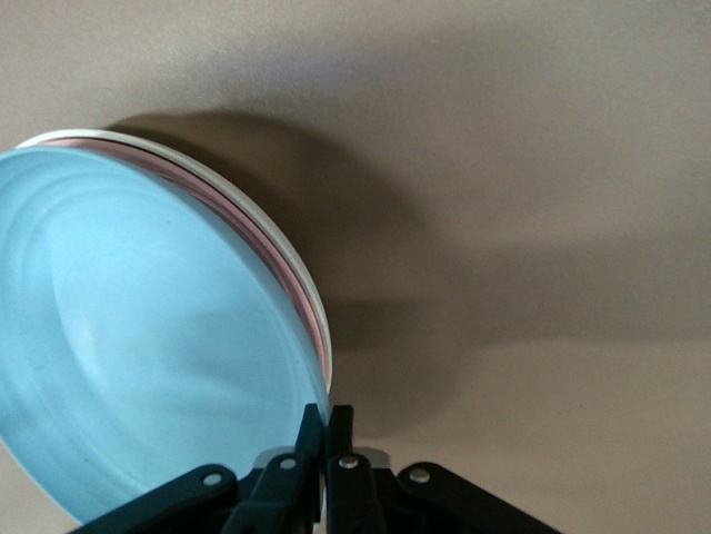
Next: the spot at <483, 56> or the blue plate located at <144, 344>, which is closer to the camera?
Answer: Pretty sure it's the spot at <483, 56>.
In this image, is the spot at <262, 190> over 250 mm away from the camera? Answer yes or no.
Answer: no
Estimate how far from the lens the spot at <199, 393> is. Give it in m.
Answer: 0.200 m, roughly.
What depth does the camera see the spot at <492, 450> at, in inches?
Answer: Approximately 8.9 in.
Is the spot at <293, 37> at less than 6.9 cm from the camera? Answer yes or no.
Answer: no
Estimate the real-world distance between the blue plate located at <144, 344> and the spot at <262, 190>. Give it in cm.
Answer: approx 9.0 cm
